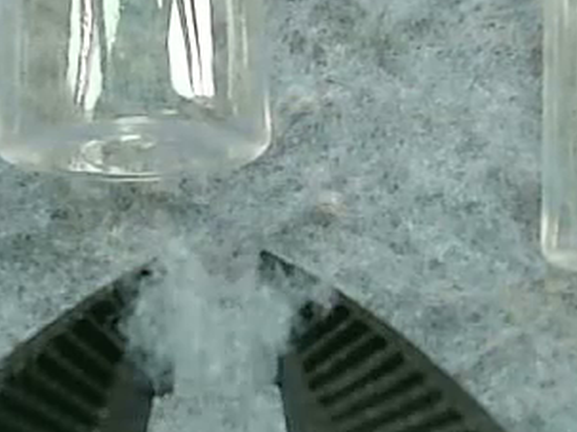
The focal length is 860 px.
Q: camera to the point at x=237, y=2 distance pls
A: The camera is separated from the point at x=237, y=2 by 5.4 inches.
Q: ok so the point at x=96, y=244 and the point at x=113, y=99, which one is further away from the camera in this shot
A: Between the point at x=96, y=244 and the point at x=113, y=99, the object deeper in the scene is the point at x=96, y=244.
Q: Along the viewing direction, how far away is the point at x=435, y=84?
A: The distance between the lens and the point at x=435, y=84 is 6.3 inches.
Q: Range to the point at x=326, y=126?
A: The point at x=326, y=126 appears at a camera distance of 6.1 inches.
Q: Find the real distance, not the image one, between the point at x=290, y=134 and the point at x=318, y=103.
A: The distance separating the point at x=290, y=134 and the point at x=318, y=103 is roughly 0.3 inches.
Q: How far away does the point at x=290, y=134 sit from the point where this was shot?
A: The point at x=290, y=134 is at a depth of 6.1 inches.
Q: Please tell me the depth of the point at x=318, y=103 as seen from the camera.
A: Seen from the camera, the point at x=318, y=103 lies at a depth of 6.1 inches.
